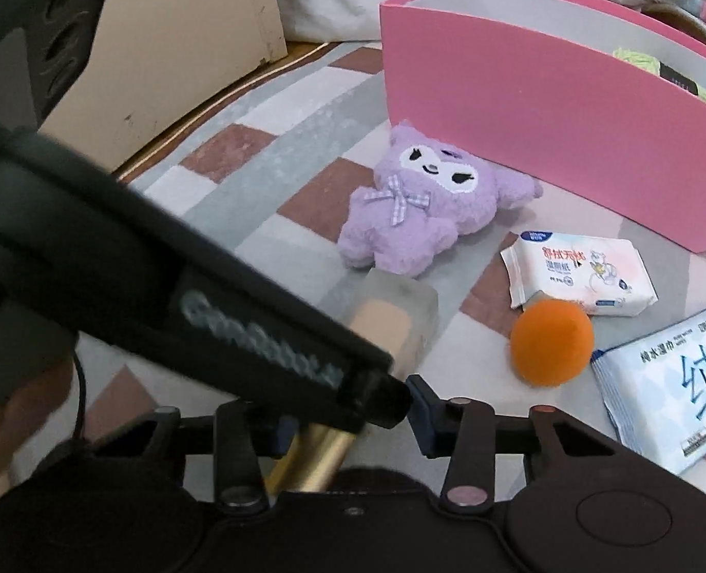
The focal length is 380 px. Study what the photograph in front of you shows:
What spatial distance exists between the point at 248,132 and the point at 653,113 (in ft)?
1.013

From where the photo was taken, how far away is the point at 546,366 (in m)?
0.148

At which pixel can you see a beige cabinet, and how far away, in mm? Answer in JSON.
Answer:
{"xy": [177, 46], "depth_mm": 295}

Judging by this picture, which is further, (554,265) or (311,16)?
(311,16)

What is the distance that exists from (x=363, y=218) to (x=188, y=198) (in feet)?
0.505

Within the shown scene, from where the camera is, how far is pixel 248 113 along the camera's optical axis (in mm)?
330

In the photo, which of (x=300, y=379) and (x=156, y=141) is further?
(x=156, y=141)

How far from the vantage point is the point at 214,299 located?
6.2 centimetres

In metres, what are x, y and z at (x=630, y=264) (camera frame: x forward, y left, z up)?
(0.174, -0.157, 0.013)

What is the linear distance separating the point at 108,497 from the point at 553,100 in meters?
0.257

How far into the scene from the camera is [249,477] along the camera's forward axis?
0.199 ft

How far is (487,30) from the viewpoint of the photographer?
173 mm

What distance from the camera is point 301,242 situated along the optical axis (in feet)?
0.757

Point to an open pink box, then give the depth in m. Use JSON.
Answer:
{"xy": [563, 139], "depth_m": 0.202}

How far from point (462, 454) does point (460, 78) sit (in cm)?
22.4

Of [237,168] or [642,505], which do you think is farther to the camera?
[237,168]

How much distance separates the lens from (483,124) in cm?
23.1

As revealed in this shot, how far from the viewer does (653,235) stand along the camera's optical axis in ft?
0.675

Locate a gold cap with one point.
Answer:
(317, 457)

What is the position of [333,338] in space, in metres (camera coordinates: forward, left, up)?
(0.081, 0.004, -0.011)
